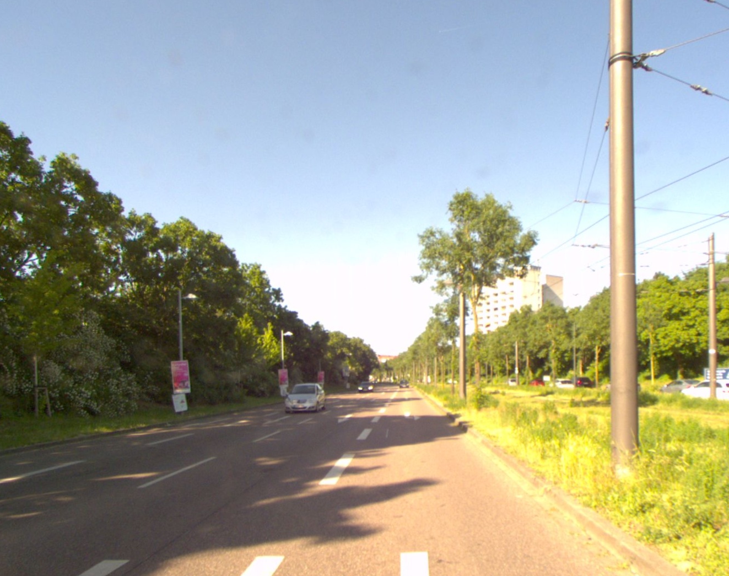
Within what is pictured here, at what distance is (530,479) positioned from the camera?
699cm

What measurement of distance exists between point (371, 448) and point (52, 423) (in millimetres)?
13221

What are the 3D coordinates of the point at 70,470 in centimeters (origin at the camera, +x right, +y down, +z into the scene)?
(-622, 387, 1040)

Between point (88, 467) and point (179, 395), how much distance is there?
1450 cm

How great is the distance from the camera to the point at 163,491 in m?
7.81

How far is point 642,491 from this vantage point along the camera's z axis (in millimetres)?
5383

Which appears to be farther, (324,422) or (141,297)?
(141,297)

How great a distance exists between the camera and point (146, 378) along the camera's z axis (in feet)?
92.7

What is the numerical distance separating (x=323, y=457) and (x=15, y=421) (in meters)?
13.5

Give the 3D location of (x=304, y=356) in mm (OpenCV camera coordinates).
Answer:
(-7108, 8475, 60865)

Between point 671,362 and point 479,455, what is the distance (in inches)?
2112

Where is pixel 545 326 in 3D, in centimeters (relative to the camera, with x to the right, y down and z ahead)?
(1785, 385, 4849)

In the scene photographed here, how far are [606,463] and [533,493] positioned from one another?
110 cm

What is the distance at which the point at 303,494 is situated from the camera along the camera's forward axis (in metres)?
7.21

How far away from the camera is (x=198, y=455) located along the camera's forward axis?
1205 cm

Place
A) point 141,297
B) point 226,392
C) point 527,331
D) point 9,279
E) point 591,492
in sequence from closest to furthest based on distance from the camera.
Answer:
point 591,492 → point 9,279 → point 141,297 → point 226,392 → point 527,331

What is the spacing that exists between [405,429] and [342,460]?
6.43m

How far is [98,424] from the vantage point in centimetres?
1962

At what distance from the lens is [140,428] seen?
1934 centimetres

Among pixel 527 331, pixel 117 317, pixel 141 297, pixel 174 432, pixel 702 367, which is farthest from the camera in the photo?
pixel 527 331

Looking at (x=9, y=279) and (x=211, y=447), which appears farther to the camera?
(x=9, y=279)

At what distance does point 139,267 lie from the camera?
2759cm

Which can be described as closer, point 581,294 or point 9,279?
point 9,279
